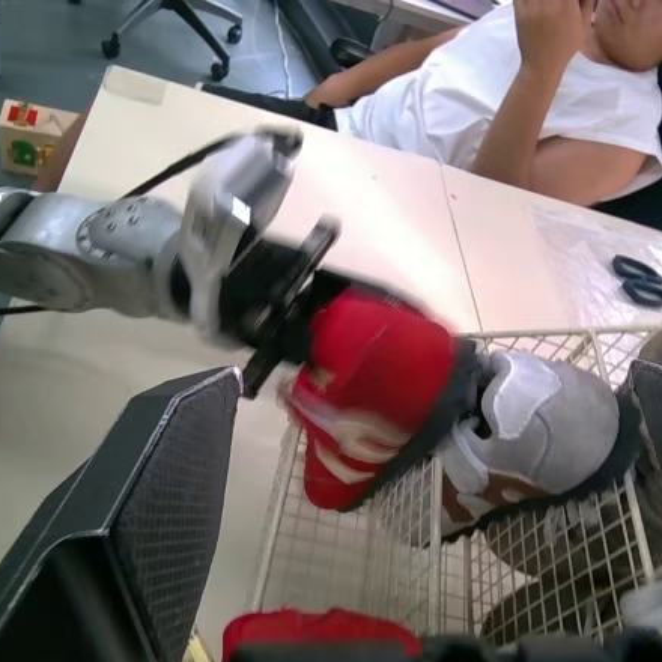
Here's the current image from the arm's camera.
- Guess how far the shoe @ (387, 384) is from the lens.
- 23.3 centimeters
- the shoe @ (387, 384) how wide
- 6.7 centimeters
